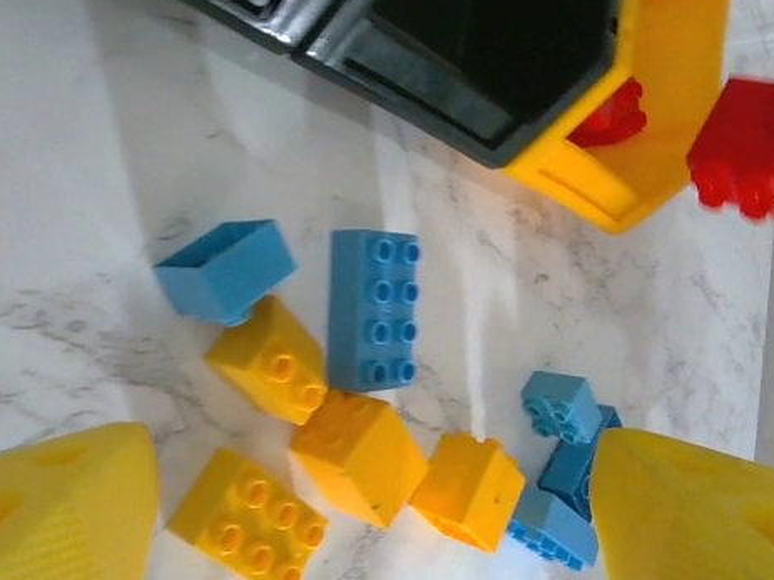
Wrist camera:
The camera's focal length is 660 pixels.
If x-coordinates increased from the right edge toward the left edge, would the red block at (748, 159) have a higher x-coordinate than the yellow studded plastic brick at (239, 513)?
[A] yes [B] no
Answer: B
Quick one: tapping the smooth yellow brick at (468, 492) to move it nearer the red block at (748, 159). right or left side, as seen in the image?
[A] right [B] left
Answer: B
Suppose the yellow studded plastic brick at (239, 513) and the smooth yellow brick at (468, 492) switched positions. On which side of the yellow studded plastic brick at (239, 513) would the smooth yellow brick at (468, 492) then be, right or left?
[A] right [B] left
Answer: B
